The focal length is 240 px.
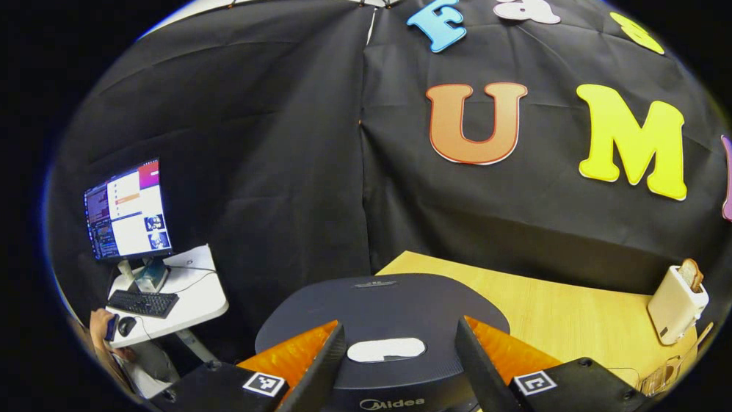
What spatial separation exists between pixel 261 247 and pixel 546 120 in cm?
100.9

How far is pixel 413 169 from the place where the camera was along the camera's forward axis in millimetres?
688

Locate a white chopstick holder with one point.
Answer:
(675, 304)

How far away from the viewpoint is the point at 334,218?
0.861m

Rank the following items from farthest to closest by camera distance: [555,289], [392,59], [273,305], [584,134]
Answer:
[273,305]
[392,59]
[555,289]
[584,134]

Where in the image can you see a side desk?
(187,294)

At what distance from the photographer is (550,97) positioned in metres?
0.369

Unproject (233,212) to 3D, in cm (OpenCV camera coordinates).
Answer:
(-50.0, 1.4, 77.7)

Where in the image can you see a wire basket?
(661, 380)

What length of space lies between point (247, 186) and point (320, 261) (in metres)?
0.433

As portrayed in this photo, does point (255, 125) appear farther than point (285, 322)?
Yes

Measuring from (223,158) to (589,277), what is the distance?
3.989 ft

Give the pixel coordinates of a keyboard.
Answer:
[142, 304]

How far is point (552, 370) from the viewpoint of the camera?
4.5 cm

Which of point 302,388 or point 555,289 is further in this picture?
point 555,289

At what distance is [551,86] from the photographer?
35.8 cm

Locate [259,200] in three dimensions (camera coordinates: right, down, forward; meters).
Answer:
(-0.391, -0.032, 0.792)

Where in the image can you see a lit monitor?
(127,208)

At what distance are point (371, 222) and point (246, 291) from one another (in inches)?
24.70

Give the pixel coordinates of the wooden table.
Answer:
(562, 315)

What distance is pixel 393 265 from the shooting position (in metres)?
0.657

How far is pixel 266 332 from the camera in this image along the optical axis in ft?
0.497

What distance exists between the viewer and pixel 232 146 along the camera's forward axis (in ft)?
2.318
